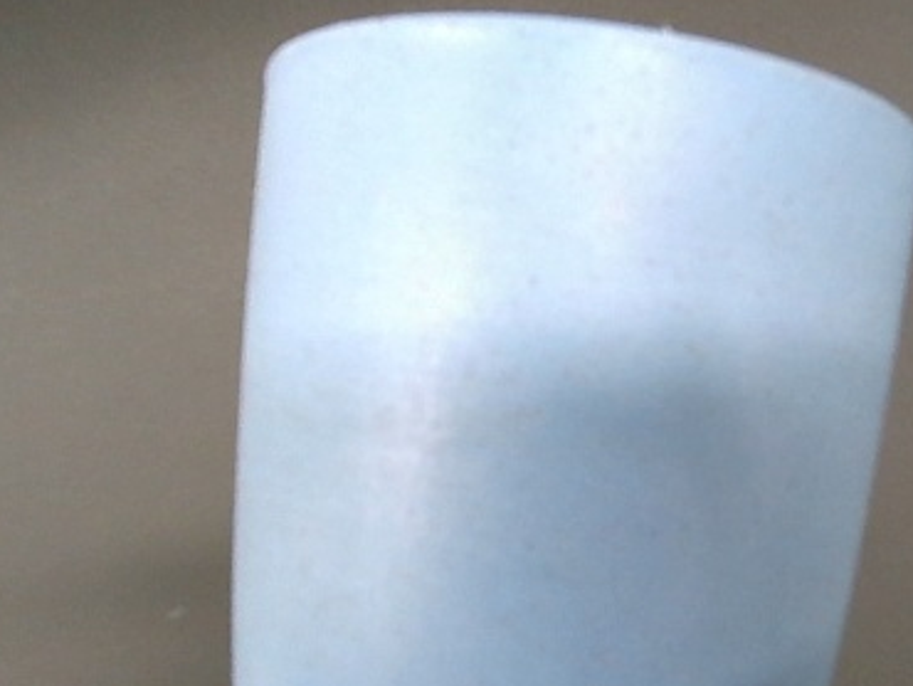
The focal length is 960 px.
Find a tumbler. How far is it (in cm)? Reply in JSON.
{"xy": [573, 470], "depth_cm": 8.2}
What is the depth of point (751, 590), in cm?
9.0
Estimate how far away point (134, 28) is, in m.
0.447
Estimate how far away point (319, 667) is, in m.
0.089
